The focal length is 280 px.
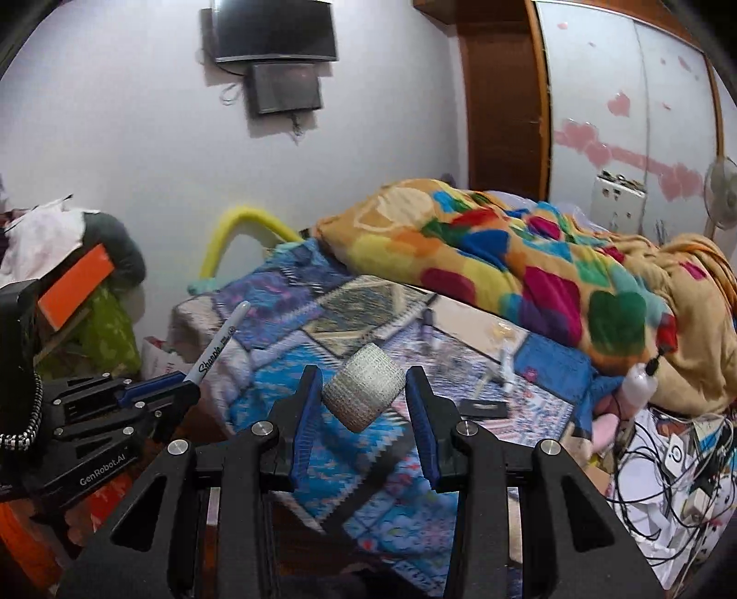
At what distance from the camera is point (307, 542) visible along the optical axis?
1.628 feet

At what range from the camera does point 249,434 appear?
0.239 feet

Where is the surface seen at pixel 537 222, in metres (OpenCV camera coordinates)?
(0.618, -0.286, 0.818)

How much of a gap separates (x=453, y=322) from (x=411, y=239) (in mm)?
288

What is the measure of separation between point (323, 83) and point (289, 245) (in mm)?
1049

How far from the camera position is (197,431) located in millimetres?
851

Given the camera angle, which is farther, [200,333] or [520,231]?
[520,231]

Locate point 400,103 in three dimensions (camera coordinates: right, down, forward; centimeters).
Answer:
(30.8, -150.9, 172.4)

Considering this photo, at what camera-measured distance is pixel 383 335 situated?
493 mm

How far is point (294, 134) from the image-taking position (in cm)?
127.1

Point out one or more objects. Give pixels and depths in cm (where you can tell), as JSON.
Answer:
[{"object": "blue patterned quilt", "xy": [286, 396]}, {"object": "dark screen", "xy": [286, 87], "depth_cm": 103.8}, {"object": "marker", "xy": [221, 343]}]

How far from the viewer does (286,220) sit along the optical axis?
144.3 centimetres

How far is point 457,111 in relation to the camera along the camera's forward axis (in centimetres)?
227.9

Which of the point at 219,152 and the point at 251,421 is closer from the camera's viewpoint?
the point at 251,421

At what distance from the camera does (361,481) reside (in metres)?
0.33

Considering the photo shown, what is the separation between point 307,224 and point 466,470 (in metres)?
1.61

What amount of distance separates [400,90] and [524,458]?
2.30 meters

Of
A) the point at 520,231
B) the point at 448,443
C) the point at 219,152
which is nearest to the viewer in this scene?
the point at 448,443
